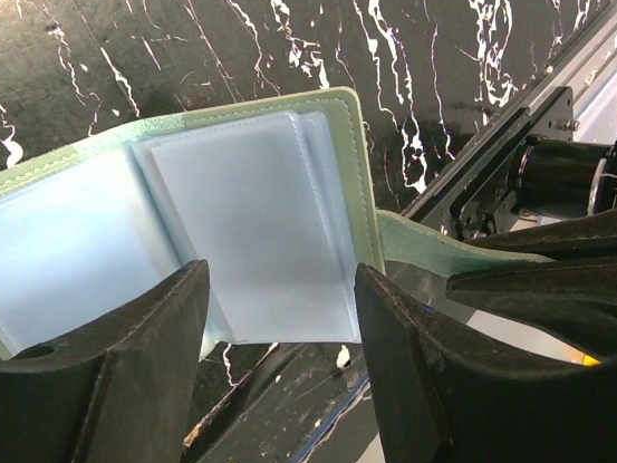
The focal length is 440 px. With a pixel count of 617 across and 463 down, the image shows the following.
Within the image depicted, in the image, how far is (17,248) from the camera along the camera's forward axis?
0.137m

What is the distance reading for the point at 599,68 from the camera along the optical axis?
0.459 m

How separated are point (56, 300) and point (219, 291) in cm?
5.9

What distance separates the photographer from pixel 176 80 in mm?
160

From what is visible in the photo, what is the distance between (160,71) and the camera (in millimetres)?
155

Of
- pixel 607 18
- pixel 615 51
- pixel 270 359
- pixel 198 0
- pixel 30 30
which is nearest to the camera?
pixel 30 30

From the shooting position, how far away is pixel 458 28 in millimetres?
274

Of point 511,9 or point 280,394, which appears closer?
point 280,394

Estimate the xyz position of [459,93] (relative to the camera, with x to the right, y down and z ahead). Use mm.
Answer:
(99, -92, 291)

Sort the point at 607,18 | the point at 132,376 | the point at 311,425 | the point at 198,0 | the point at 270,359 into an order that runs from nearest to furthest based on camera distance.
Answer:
the point at 132,376 < the point at 198,0 < the point at 270,359 < the point at 311,425 < the point at 607,18

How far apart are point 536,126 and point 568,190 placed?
7.2 cm

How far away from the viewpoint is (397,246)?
145 mm

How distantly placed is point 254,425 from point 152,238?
5.12 inches

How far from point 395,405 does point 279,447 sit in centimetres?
18.3

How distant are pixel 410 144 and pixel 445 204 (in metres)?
0.067

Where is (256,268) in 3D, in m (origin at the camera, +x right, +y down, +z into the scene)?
(-0.020, 0.014, 0.164)

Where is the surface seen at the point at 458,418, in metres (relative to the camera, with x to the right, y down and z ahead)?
(0.021, 0.027, 0.064)

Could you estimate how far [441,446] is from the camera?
7.0cm

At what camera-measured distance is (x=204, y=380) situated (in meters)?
0.202

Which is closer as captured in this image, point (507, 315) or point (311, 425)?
point (507, 315)

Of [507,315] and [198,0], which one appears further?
[198,0]

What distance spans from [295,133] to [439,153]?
18.6 cm

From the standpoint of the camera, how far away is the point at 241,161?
0.143 meters
